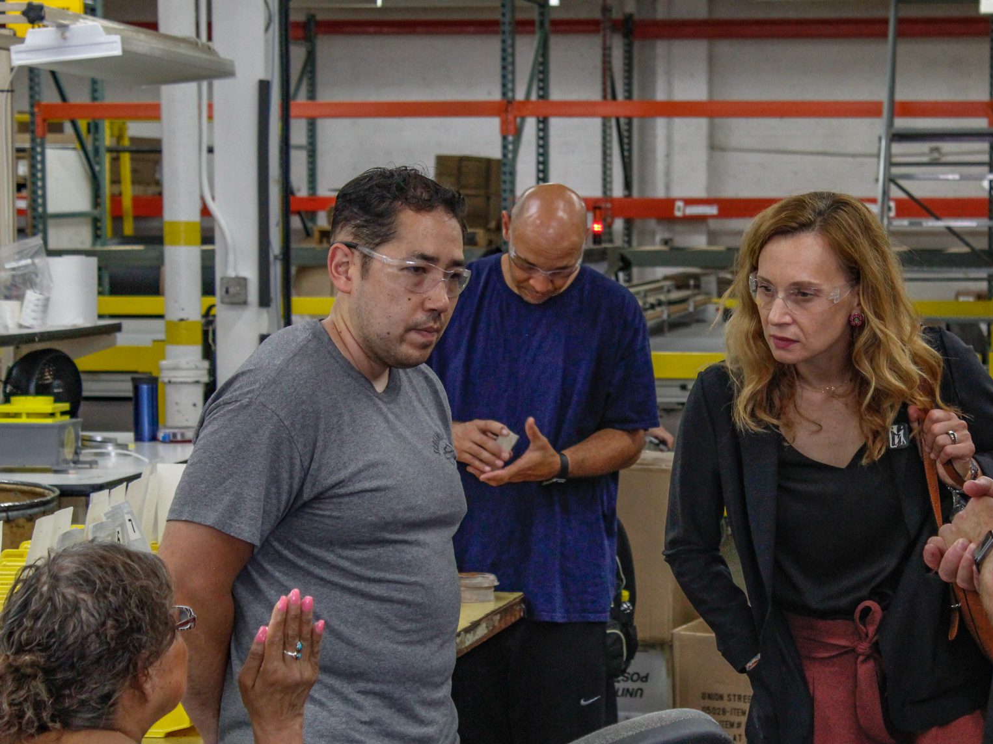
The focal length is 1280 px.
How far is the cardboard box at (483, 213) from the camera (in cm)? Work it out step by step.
Opposite edges: (465, 210), (500, 210)
Physical size ≈ 23.7 cm
Size in the image = 500 - 465 = 35 px
Distance = focal length × physical size / size in the image = 1280 × 23.7 / 35 = 866.7 cm
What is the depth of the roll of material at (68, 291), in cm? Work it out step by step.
Opposite edges: (72, 255), (72, 326)
Physical size ≈ 25.5 cm
Size in the image = 326 - 255 = 71 px
Distance = focal length × physical size / size in the image = 1280 × 25.5 / 71 = 459.7 cm
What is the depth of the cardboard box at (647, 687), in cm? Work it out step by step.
Opposite edges: (643, 644), (643, 714)
Physical size ≈ 24.3 cm
Size in the image = 714 - 644 = 70 px
Distance = focal length × physical size / size in the image = 1280 × 24.3 / 70 = 444.3 cm
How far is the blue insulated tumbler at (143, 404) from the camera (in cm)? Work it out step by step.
Opposite edges: (144, 375), (147, 441)
Physical size ≈ 24.4 cm
Size in the image = √((147 - 144)² + (441 - 375)²) = 66 px
Distance = focal length × physical size / size in the image = 1280 × 24.4 / 66 = 473.2 cm
